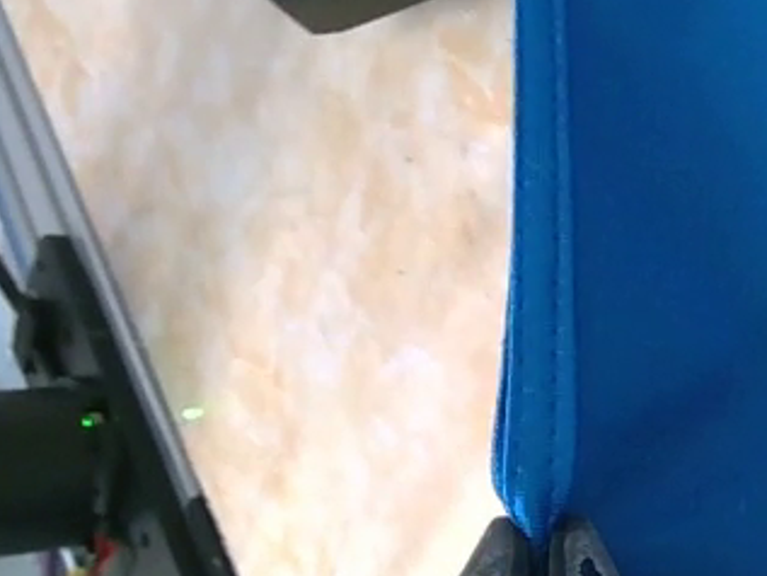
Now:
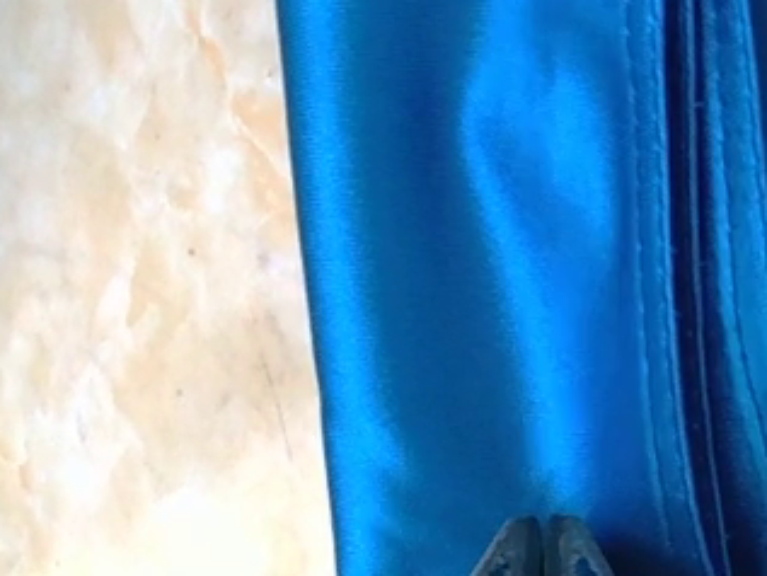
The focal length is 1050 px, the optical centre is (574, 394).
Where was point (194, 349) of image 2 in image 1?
[412, 234]
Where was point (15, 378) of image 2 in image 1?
[270, 299]
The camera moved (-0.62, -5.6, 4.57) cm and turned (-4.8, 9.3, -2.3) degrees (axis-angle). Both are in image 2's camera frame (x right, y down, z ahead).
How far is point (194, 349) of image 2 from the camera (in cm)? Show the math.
Same point in image 1: (412, 234)
Lens distortion: small
With the camera's turn undone = (412, 234) rotated by (4.8, -9.3, 2.3) degrees = (236, 124)
Disparity in y = 124 - 349 = -225 px
Pixels from centre = 124 - 394 = -270 px
Depth = (focal length · move down - pixels from centre · move ahead) / disparity = (1050 · (-5.6) - (-270) · 4.57) / (-225) = (-5880 - (-1233.9)) / (-225) = -4646.1 / (-225) = 20.6 cm
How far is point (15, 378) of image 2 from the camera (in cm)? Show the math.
Same point in image 1: (270, 299)
Lens distortion: small
With the camera's turn undone = (270, 299) rotated by (4.8, -9.3, 2.3) degrees = (76, 184)
Disparity in y = 184 - 378 = -194 px
Pixels from centre = 184 - 394 = -210 px
Depth = (focal length · move down - pixels from centre · move ahead) / disparity = (1050 · (-5.6) - (-210) · 4.57) / (-194) = (-5880 - (-959.7)) / (-194) = -4920.3 / (-194) = 25.4 cm
